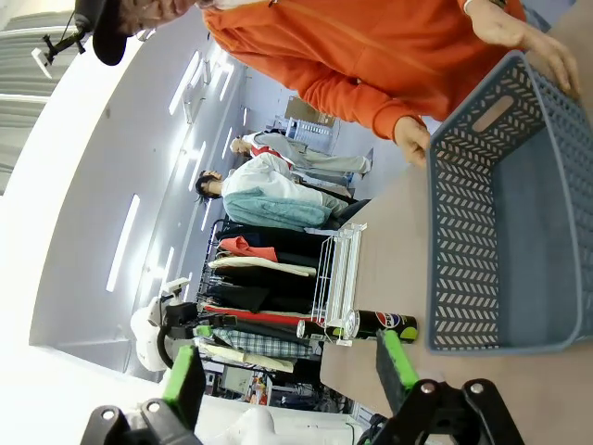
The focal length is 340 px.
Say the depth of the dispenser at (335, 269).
124.1 centimetres.
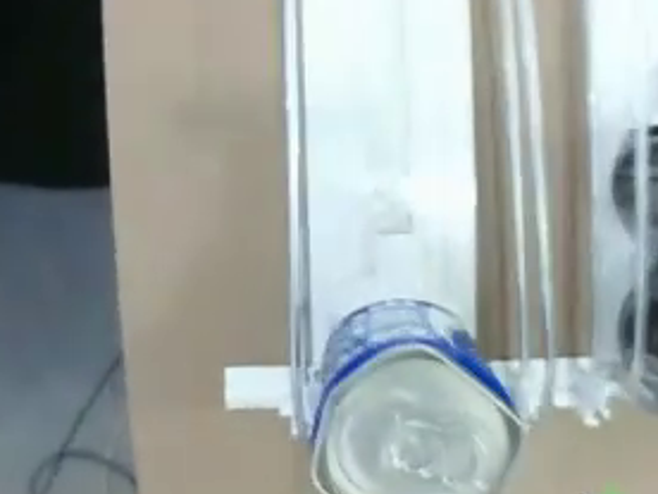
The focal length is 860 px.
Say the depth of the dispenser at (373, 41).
33.0 centimetres.
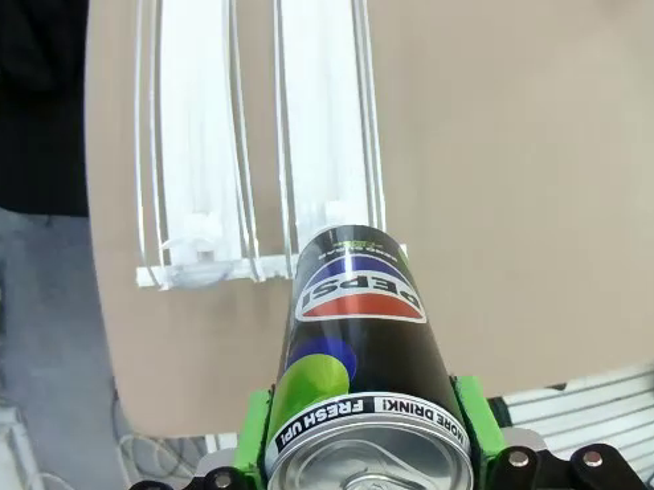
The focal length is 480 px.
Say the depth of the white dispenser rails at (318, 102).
41.9 centimetres.
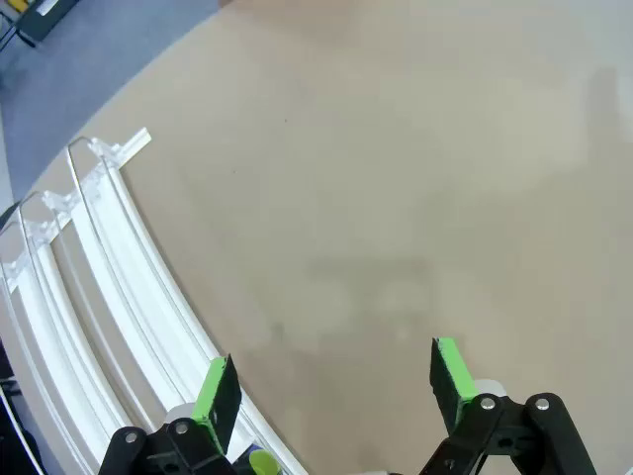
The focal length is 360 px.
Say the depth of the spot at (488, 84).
24.7 centimetres.
